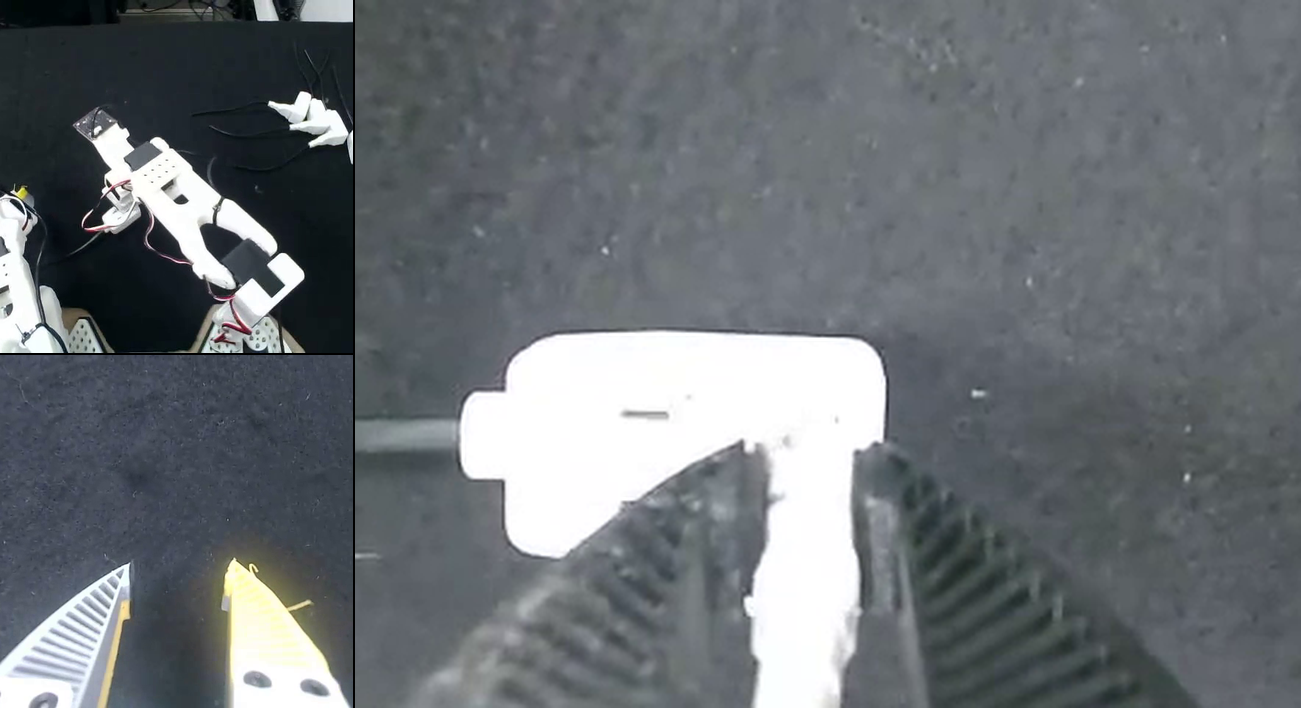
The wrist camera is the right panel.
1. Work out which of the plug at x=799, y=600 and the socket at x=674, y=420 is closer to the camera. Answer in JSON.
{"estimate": "plug"}
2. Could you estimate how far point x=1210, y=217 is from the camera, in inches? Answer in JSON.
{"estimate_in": 5.4}
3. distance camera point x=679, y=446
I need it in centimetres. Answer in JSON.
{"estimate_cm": 14.3}
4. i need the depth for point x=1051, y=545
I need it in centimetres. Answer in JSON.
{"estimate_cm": 15.3}
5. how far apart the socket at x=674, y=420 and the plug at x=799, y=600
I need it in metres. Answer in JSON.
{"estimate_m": 0.032}
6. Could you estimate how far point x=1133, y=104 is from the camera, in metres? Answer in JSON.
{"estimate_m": 0.133}
